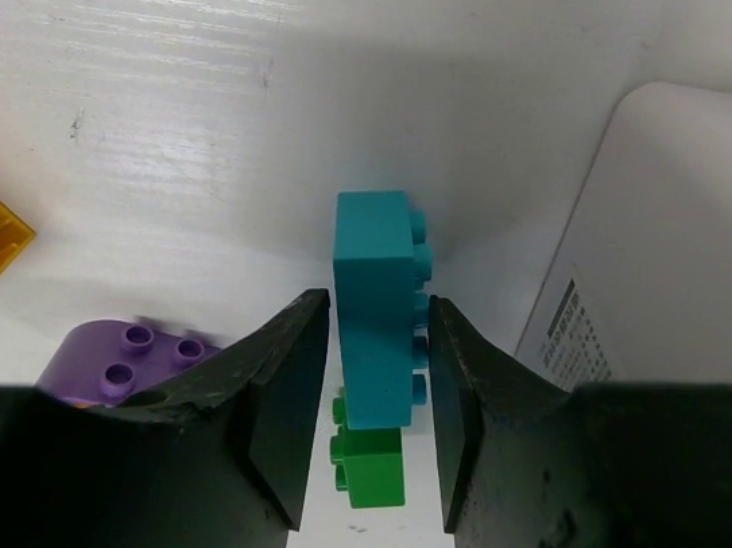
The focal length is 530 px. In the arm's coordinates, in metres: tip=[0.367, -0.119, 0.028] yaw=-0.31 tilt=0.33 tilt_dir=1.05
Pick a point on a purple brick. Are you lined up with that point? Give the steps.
Purple brick: at (107, 361)
Where the gripper would land: (374, 304)
Offset right in the image ≈ -0.079 m
Offset up in the image ≈ -0.019 m
Image right, in the arm's axes = (cos(yaw), sin(yaw)) = (cos(-0.31), sin(-0.31)) = (0.952, -0.305)
Image up, in the arm's axes = (-sin(yaw), cos(yaw)) = (0.305, 0.952)
Move = offset right × image right + offset up × image up = -0.079 × (0.952, -0.305) + (-0.019) × (0.305, 0.952) = (-0.081, 0.006) m
New position = tip + move = (0.367, -0.119) + (-0.081, 0.006) = (0.286, -0.113) m
Distance to move = √((-0.081)² + 0.006²) = 0.081 m
Lined up (within 0.02 m)? 0.081 ≥ 0.02, so no
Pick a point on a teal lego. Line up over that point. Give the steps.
Teal lego: at (383, 255)
Where the gripper would land: (374, 304)
Offset right in the image ≈ 0.002 m
Offset up in the image ≈ 0.027 m
Image right, in the arm's axes = (cos(yaw), sin(yaw)) = (cos(-0.31), sin(-0.31)) = (0.952, -0.305)
Image up, in the arm's axes = (-sin(yaw), cos(yaw)) = (0.305, 0.952)
Move = offset right × image right + offset up × image up = 0.002 × (0.952, -0.305) + 0.027 × (0.305, 0.952) = (0.010, 0.025) m
New position = tip + move = (0.367, -0.119) + (0.010, 0.025) = (0.377, -0.094) m
Distance to move = √(0.010² + 0.025²) = 0.027 m
Lined up already (within 0.02 m)? 0.027 ≥ 0.02, so no
